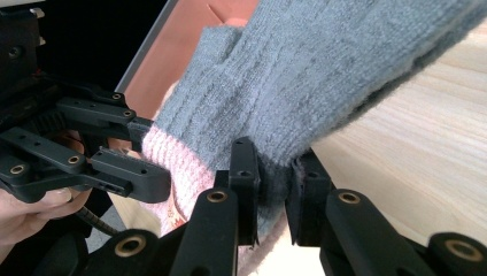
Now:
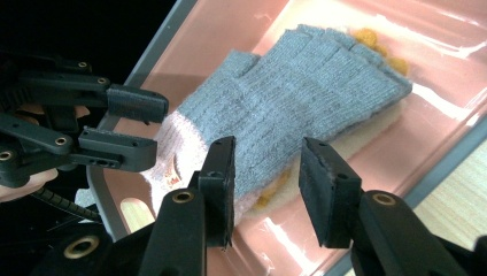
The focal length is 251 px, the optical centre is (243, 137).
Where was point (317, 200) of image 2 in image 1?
on the gripper
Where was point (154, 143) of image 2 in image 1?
moved
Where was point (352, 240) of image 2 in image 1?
on the gripper
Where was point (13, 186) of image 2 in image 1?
on the gripper
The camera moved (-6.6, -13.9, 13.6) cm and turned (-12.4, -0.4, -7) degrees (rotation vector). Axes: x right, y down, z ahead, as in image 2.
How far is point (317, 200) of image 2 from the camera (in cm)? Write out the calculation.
Same point in image 1: it moves with the camera, so can't triangulate
Estimated depth ≈ 8.3 cm
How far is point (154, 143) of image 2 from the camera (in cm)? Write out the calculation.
Same point in image 1: it moved, so can't triangulate
Estimated depth ≈ 14.7 cm
